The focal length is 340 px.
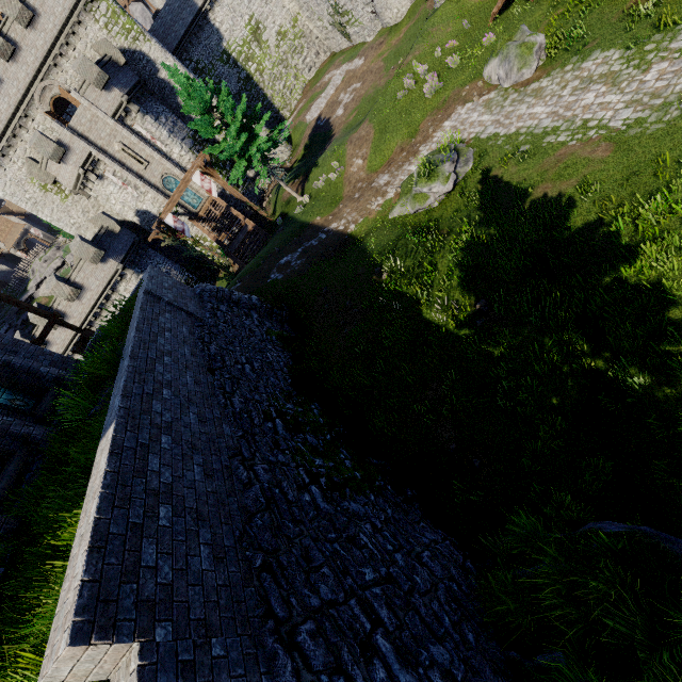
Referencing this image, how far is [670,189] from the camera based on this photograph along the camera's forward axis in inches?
343

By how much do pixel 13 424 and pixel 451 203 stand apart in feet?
54.9

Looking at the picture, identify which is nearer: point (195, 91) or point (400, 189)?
point (400, 189)

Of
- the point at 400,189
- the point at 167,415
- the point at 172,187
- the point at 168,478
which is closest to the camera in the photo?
the point at 168,478

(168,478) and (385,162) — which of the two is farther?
(385,162)

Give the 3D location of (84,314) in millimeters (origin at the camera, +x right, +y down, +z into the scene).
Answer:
(-23064, -2350, 30688)

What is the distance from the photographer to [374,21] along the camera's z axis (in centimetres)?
3422

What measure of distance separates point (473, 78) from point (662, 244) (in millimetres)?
15083

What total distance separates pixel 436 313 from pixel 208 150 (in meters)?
21.8

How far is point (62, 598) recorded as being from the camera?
11.5 feet

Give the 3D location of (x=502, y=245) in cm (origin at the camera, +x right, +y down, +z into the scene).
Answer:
(523, -309, 1105)

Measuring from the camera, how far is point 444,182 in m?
14.5

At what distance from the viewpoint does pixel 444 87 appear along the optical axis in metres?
19.4

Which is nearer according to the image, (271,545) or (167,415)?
(271,545)

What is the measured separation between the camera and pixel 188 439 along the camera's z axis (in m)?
6.22

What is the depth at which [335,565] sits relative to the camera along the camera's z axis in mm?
5453

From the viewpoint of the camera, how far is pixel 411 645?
4.84 metres

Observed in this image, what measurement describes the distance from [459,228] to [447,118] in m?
9.19

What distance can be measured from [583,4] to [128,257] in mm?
34486

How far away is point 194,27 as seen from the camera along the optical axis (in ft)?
122

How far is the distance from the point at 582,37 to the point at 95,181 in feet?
119

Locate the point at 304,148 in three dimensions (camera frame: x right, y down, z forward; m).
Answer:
(-3.72, -19.46, 34.50)

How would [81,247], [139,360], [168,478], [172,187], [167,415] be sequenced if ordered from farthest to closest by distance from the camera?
[172,187], [81,247], [139,360], [167,415], [168,478]
